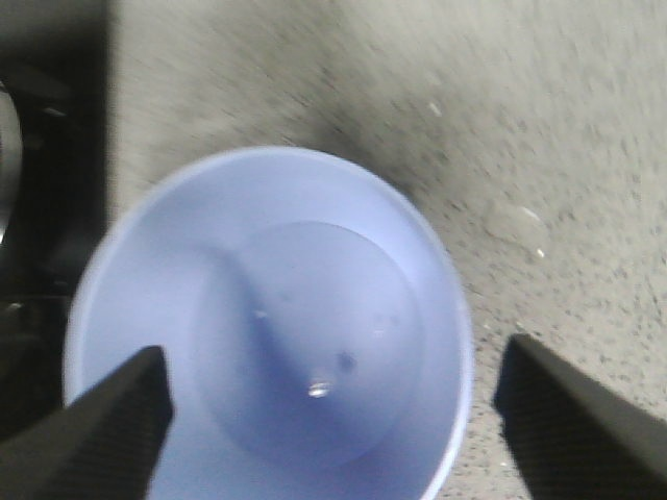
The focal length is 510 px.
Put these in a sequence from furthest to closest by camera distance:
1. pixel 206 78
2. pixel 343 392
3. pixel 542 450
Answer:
pixel 206 78 → pixel 343 392 → pixel 542 450

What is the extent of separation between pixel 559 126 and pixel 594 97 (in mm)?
20

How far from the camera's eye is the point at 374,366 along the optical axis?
0.734ft

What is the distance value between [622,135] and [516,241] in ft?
0.21

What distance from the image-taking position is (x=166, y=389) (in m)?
0.11

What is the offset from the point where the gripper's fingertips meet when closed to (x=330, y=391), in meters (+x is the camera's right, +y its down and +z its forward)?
(-0.004, 0.036, 0.111)

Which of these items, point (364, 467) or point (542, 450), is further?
point (364, 467)

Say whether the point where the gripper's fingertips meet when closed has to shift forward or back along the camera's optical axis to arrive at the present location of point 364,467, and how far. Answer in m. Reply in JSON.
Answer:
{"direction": "forward", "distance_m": 0.089}

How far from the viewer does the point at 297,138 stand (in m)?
0.27

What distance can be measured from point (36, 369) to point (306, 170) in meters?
0.20

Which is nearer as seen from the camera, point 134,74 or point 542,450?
point 542,450

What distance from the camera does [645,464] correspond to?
0.07 metres

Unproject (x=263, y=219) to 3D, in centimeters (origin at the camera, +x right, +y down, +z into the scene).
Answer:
(-3.4, -0.9, 23.0)

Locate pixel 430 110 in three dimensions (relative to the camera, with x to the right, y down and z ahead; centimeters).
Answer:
(4.6, -6.3, 25.0)

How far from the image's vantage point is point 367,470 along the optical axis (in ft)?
0.67

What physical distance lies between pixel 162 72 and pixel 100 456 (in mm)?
256

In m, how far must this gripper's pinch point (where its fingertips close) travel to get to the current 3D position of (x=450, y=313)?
0.08

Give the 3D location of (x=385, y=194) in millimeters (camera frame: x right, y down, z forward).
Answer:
(18, -17, 191)

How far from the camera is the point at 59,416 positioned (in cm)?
8.4

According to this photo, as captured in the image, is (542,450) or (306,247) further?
(306,247)

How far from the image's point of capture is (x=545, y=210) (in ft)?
0.76

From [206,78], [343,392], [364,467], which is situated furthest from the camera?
[206,78]

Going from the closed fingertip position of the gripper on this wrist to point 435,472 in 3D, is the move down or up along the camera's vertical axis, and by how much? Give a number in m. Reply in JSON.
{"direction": "down", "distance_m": 0.041}

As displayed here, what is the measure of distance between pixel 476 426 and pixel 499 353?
0.109 ft

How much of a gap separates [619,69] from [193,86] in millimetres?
216

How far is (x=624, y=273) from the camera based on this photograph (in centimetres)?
21.9

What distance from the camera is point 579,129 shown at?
23.2cm
